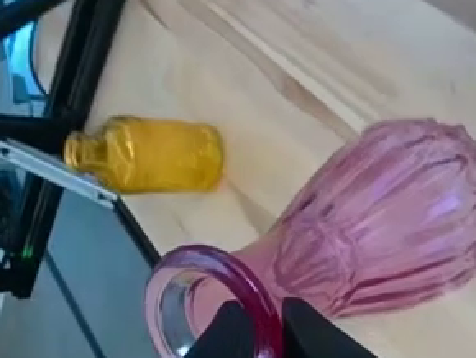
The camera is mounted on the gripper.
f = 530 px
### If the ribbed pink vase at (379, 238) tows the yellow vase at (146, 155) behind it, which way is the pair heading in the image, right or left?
right

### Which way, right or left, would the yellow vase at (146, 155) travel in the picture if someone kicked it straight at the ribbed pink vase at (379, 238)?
right

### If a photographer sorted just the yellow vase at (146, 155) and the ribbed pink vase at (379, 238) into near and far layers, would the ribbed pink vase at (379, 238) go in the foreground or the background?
the foreground

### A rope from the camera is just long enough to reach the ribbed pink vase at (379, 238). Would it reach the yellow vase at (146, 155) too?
no

